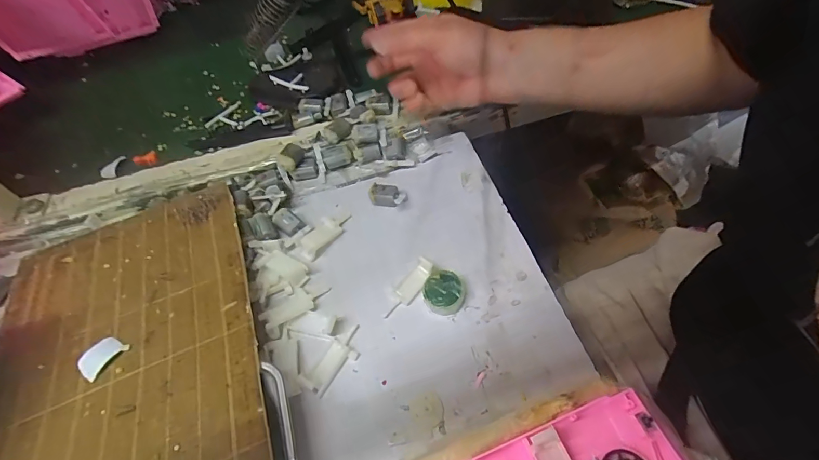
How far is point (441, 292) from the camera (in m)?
0.316
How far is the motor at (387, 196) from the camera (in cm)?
38.8
